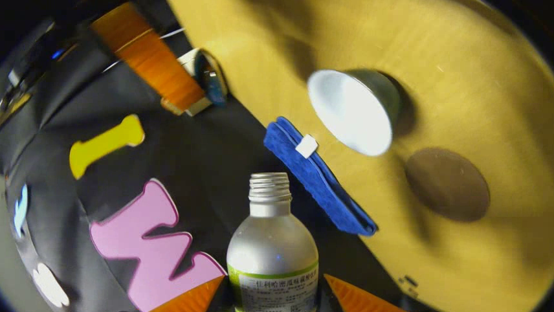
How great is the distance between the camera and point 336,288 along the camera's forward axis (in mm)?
96

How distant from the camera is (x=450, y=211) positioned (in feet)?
0.586

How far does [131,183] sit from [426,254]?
73.3 centimetres

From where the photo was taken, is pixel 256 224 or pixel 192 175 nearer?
pixel 256 224

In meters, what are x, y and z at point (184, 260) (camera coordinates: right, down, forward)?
(-0.221, 0.273, 0.394)

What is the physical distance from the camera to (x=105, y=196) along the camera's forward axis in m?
0.449

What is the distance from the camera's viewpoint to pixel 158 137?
0.561 metres

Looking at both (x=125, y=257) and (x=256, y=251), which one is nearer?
(x=256, y=251)

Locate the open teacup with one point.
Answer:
(354,109)

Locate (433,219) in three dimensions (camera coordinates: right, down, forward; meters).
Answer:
(0.221, 0.089, 0.215)

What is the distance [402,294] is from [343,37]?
730mm

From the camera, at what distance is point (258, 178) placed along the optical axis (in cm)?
12.0

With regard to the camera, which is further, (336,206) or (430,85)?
(336,206)

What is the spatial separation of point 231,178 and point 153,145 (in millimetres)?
275

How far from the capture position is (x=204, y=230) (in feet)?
1.464

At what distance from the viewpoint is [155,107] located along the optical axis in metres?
0.554

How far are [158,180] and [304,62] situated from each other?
0.483 m

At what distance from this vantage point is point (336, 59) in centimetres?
19.3

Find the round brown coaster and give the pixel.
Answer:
(448, 184)
